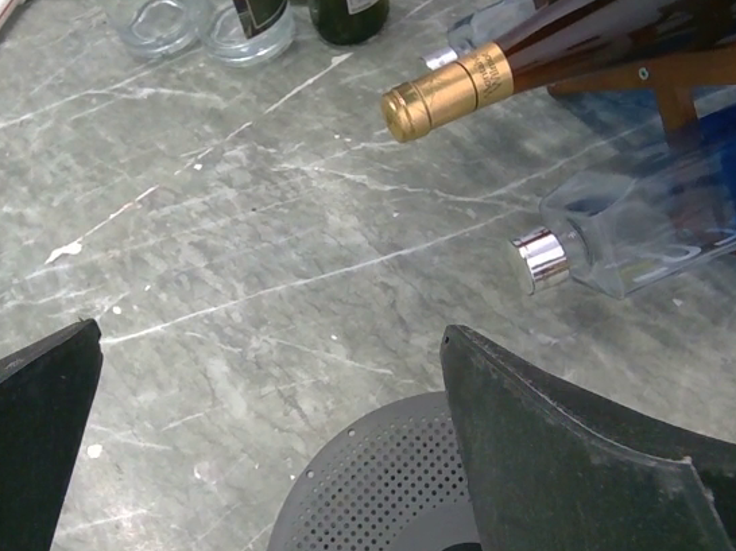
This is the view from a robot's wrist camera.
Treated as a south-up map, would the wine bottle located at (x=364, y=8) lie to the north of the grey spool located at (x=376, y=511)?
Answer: no
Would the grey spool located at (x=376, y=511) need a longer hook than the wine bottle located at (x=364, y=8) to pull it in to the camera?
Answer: no
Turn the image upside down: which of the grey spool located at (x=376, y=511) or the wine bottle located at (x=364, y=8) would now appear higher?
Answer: the grey spool
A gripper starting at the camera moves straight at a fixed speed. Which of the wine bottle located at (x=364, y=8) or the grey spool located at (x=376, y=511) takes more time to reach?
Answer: the wine bottle
